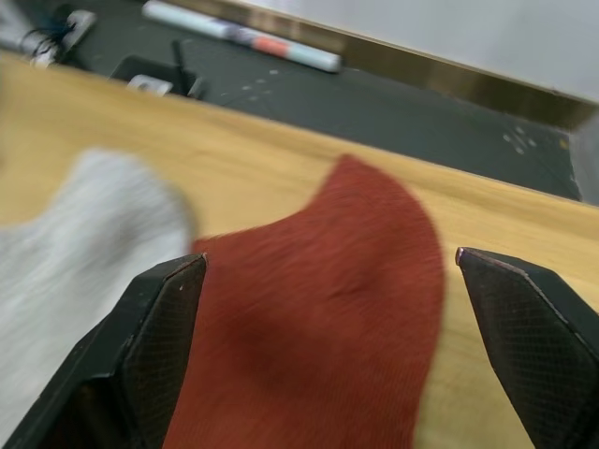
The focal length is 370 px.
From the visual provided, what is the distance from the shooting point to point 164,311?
0.07m

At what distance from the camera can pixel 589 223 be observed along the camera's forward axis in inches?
6.26

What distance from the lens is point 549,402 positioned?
0.07m

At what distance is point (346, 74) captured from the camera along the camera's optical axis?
98.2 cm

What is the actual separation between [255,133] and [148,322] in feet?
0.43

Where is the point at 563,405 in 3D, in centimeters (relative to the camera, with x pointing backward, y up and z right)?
(-6.3, -3.1, 4.7)

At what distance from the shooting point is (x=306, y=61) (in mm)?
992

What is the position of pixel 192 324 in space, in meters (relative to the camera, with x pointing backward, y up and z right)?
(-0.094, -0.025, -0.027)

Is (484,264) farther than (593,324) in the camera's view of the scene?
Yes

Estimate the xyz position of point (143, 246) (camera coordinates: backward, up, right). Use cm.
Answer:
(-15.0, -0.9, -6.3)

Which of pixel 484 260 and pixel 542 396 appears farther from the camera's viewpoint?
pixel 484 260

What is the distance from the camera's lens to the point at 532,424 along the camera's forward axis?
7.1cm

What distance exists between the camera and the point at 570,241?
0.15m

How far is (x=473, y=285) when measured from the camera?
0.10m

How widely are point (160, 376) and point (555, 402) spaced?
0.241 ft

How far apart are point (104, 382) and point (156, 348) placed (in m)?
0.01

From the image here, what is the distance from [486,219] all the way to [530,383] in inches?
3.68

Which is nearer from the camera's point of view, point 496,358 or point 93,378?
point 93,378

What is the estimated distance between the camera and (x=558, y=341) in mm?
64

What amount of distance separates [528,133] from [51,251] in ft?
3.59
